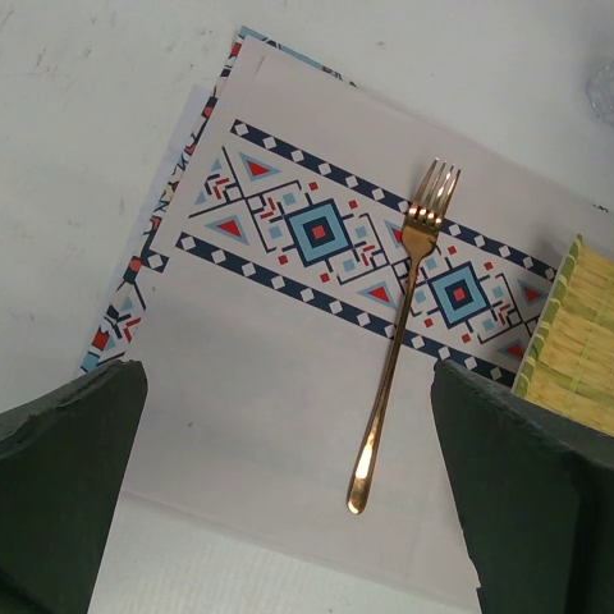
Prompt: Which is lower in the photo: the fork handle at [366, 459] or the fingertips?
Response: The fork handle at [366, 459]

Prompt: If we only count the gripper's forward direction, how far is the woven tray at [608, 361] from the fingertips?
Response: 10 cm

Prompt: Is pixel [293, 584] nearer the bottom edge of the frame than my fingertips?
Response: Yes

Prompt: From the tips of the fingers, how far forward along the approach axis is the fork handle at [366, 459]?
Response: 4 cm

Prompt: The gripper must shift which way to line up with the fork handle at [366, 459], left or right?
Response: Right

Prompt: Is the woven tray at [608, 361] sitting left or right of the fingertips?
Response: Right

